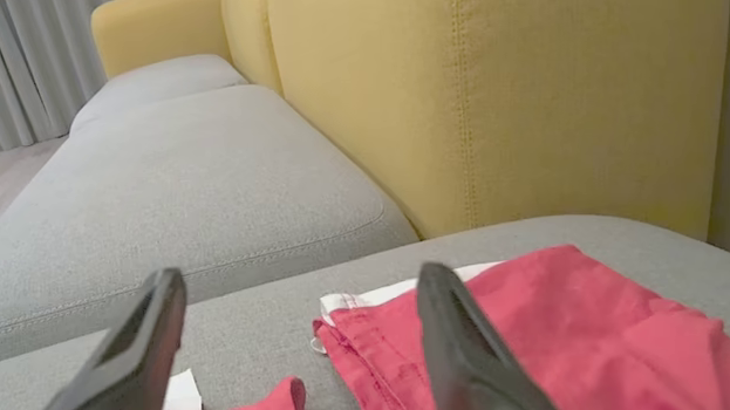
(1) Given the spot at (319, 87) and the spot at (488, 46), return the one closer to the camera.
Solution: The spot at (488, 46).
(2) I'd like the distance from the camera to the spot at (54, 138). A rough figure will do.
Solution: 3.26 m.
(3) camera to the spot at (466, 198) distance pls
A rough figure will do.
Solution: 0.60 m.
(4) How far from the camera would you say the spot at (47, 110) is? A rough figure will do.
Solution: 3.27 m.
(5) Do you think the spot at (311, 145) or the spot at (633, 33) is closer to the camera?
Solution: The spot at (633, 33).
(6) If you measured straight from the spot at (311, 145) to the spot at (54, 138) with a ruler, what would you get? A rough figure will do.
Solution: 3.01 m.
